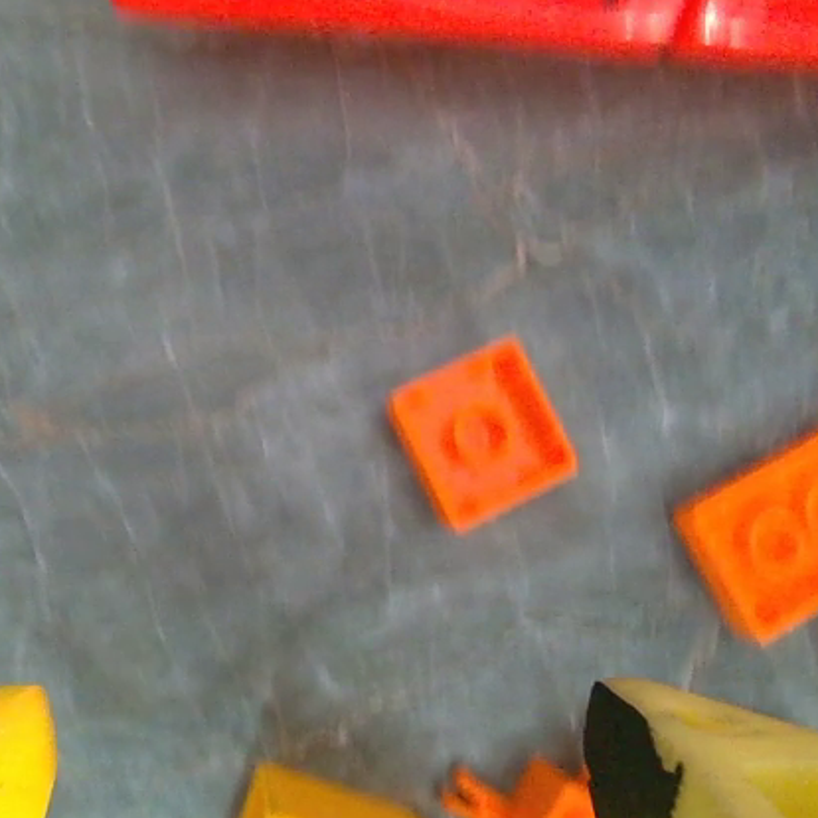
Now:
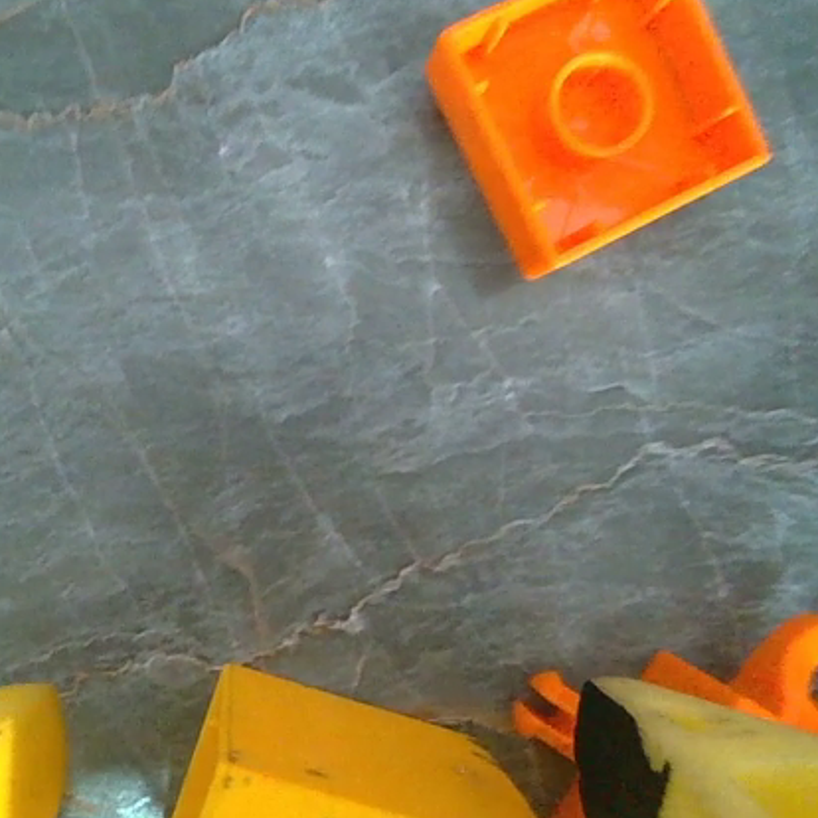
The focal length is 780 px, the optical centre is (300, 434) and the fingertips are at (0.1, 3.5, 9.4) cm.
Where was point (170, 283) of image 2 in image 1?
[232, 525]
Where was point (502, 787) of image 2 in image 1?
out of view
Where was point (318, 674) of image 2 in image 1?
[319, 771]
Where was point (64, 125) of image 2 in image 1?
[174, 432]
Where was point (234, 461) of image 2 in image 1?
[268, 634]
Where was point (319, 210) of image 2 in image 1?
[322, 482]
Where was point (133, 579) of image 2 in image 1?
[205, 709]
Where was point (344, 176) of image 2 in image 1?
[338, 463]
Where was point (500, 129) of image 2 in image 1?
[427, 445]
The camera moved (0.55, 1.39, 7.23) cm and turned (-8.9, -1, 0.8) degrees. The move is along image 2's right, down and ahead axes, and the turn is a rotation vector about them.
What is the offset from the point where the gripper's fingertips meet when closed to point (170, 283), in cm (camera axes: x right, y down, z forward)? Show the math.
Same point in image 1: (232, 525)
Lens distortion: small
Without the rotation = (232, 525) rotated by (8.9, 1, -0.8) degrees = (247, 404)
Disparity in y = 404 - 283 = 121 px
Pixels from centre = 404 - 434 = -30 px
Depth = (focal length * move down - pixels from centre * move ahead) / disparity = (780 * 1.39 - (-30) * 7.23) / 121 = (1084.2 - (-216.9)) / 121 = 1301.1 / 121 = 10.8 cm
Right of the camera = (x - centre x) * depth / focal length = (170 - 300) * 10.8 / 780 = -1.8 cm
Down from the camera = (y - centre y) * depth / focal length = (283 - 434) * 10.8 / 780 = -2.1 cm
Offset = (right, down, depth) - fingertips = (-1.8, -2.1, 10.8) - (0.1, 3.5, 9.4) = (-1.9, -5.6, 1.4) cm
Would closing now pinch that exact spot? no
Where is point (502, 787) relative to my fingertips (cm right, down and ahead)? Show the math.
Same point in image 1: out of view, so can't triangulate
Depth ~ 9.4 cm
Right of the camera = (x - centre x) * depth / focal length = (502 - 300) * 9.4 / 780 = 2.4 cm
Down from the camera = (y - centre y) * depth / focal length = (787 - 434) * 9.4 / 780 = 4.3 cm
Offset = (right, down, depth) - fingertips = (2.4, 4.3, 9.4) - (0.1, 3.5, 9.4) = (2.3, 0.8, 0.0) cm
Would closing now pinch that exact spot? maybe
